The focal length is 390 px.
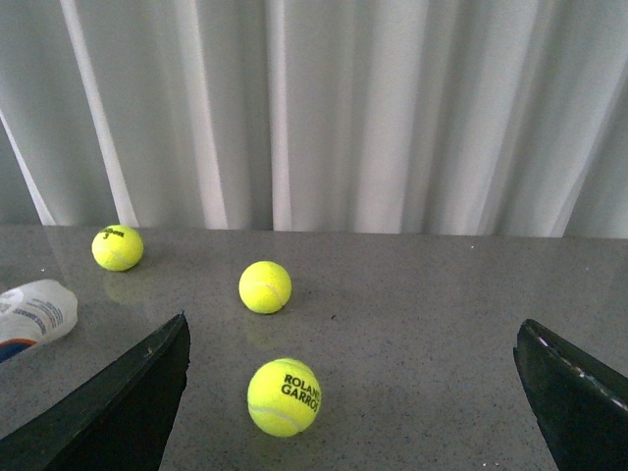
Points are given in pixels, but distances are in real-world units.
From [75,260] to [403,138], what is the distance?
1.826ft

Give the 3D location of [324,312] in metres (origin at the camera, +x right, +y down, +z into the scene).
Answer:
(0.013, 0.097, 0.523)

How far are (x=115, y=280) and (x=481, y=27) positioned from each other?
0.652m

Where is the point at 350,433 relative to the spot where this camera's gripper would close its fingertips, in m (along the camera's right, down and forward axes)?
(0.027, 0.162, 0.272)

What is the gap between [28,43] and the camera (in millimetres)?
567

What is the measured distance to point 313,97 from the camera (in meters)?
0.604

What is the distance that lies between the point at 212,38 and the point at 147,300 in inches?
14.83

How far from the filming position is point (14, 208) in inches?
28.21

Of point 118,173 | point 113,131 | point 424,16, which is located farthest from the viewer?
point 118,173

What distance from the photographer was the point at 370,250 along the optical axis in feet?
2.174

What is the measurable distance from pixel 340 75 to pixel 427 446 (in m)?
0.517

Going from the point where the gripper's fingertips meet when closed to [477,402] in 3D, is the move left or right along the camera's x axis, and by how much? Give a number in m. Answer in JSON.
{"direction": "right", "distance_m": 0.163}

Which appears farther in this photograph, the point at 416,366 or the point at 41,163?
the point at 41,163

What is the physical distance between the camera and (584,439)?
0.077 m

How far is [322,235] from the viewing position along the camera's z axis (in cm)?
70.5

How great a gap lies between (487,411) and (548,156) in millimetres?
482

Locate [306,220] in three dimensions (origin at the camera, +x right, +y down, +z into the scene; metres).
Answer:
(-0.014, -0.037, 0.719)

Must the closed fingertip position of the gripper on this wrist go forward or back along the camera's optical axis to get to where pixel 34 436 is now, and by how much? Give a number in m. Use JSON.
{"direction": "back", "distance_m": 0.039}

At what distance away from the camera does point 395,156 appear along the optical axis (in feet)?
2.106

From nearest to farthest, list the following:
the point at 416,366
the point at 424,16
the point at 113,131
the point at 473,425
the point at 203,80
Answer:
the point at 473,425 < the point at 416,366 < the point at 424,16 < the point at 203,80 < the point at 113,131

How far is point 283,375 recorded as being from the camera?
1.147 ft

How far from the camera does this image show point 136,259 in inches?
23.23

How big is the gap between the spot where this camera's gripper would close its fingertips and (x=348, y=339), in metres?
0.395

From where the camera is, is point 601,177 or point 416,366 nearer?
point 416,366

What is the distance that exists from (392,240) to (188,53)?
441 mm

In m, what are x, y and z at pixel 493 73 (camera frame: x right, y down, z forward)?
(0.267, -0.250, 0.578)

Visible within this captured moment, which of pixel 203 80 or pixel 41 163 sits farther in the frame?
pixel 41 163
